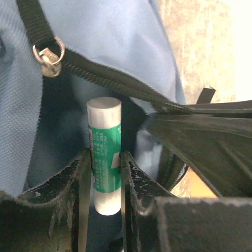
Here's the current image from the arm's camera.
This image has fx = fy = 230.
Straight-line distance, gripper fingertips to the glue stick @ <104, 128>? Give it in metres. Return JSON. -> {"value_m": 0.03}
